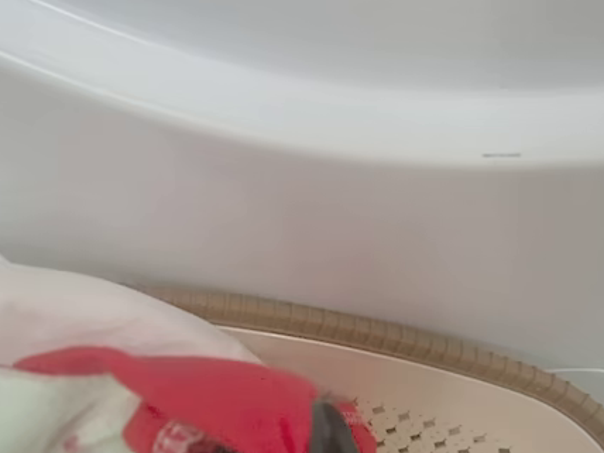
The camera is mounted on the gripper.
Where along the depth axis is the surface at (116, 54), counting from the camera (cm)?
19.5

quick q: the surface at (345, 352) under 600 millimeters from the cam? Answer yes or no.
Yes

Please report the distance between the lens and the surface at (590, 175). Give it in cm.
20.4

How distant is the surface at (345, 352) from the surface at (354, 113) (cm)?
11.4

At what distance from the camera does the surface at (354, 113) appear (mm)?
208

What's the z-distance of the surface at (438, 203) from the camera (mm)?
221

